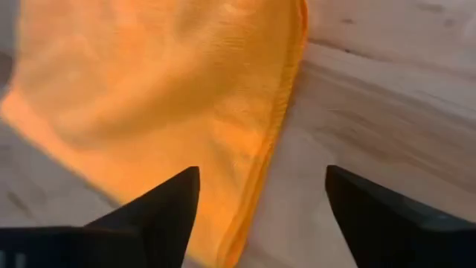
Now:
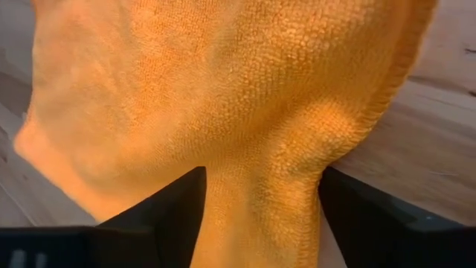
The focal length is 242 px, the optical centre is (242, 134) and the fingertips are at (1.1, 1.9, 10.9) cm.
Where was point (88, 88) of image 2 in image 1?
[70, 58]
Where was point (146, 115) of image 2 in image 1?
[122, 77]
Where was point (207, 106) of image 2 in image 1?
[174, 66]
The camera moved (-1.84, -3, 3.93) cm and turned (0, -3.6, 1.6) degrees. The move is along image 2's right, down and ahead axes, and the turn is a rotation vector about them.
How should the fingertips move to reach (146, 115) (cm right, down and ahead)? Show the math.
Match in image 1: (122, 77)
Lens distortion: small
Corrected for the turn = (122, 77) rotated by (0, 3.6, -1.6) degrees = (139, 82)
Parallax in y = 82 − 115 = -33 px
Pixels from centre = 82 − 134 = -52 px
Depth = (focal length × move down − pixels from centre × move ahead) ÷ parallax = (242 × (-3) − (-52) × 3.93) ÷ (-33) = (-726 − (-204.36)) ÷ (-33) = -521.64 ÷ (-33) = 15.8 cm
Right of the camera = (x − centre x) × depth ÷ focal length = (146 − 242) × 15.8 ÷ 242 = -6.3 cm
Down from the camera = (y − centre y) × depth ÷ focal length = (115 − 134) × 15.8 ÷ 242 = -1.2 cm
From the fingertips = (right, down, depth) − fingertips = (-6.3, -1.2, 15.8) − (1.1, 1.9, 10.9) = (-7.4, -3.1, 4.9) cm
Between the fingers? no
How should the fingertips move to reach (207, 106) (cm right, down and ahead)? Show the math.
Match in image 1: (174, 66)
Lens distortion: small
Corrected for the turn = (174, 66) rotated by (0, 3.6, -1.6) degrees = (188, 69)
Parallax in y = 69 − 106 = -37 px
Pixels from centre = 69 − 134 = -65 px
Depth = (focal length × move down − pixels from centre × move ahead) ÷ parallax = (242 × (-3) − (-65) × 3.93) ÷ (-37) = (-726 − (-255.45)) ÷ (-37) = -470.55 ÷ (-37) = 12.7 cm
Right of the camera = (x − centre x) × depth ÷ focal length = (207 − 242) × 12.7 ÷ 242 = -1.8 cm
Down from the camera = (y − centre y) × depth ÷ focal length = (106 − 134) × 12.7 ÷ 242 = -1.5 cm
From the fingertips = (right, down, depth) − fingertips = (-1.8, -1.5, 12.7) − (1.1, 1.9, 10.9) = (-2.9, -3.4, 1.8) cm
Between the fingers? no
